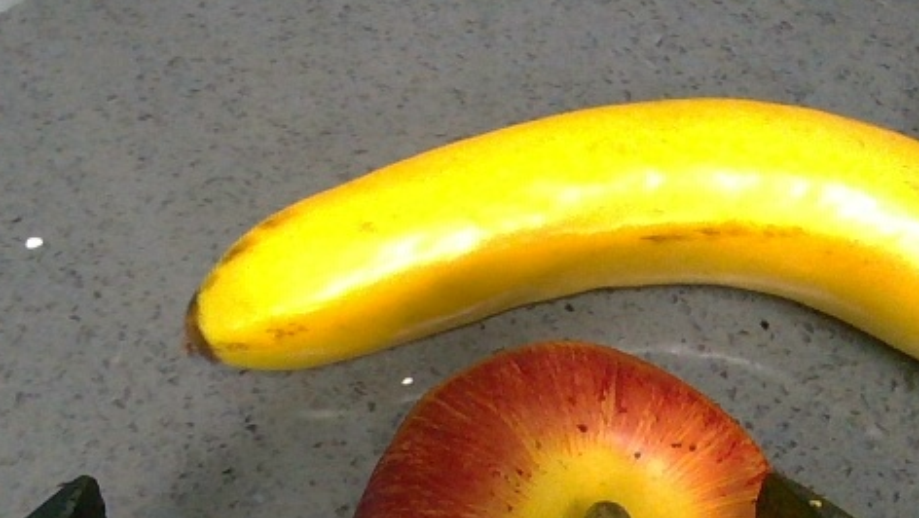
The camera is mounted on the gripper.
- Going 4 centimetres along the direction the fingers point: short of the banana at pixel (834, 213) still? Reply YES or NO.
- YES.
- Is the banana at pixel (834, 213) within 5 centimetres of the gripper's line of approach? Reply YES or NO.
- NO.
